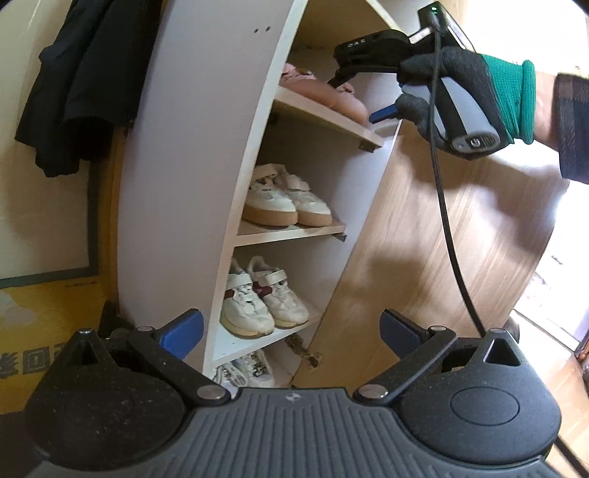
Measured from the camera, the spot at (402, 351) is 4.3 in away.
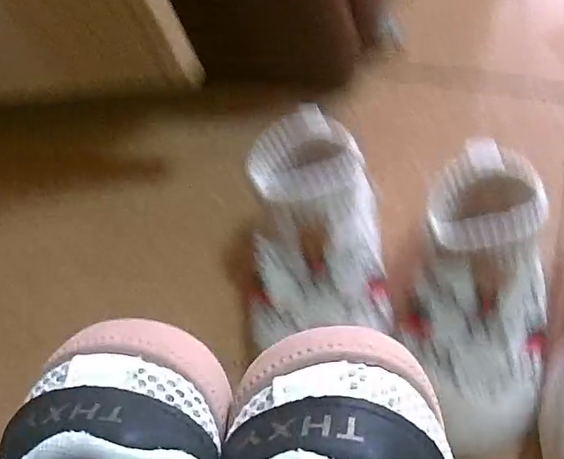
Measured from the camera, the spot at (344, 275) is 10.4 in away.
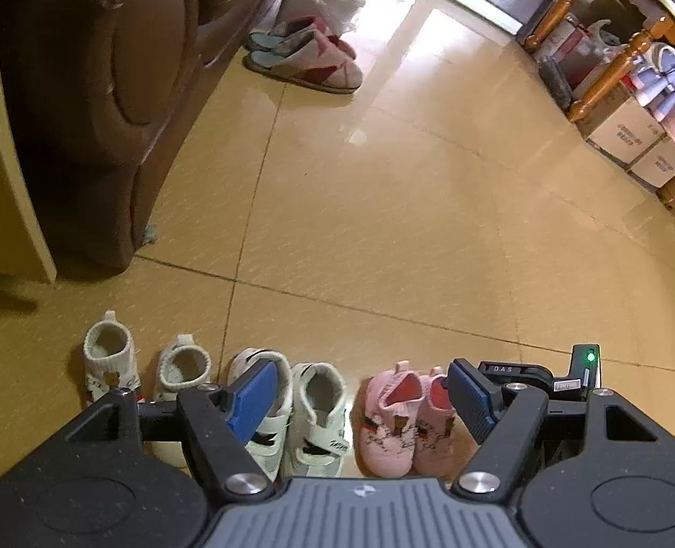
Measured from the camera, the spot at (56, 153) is 9.8 in away.
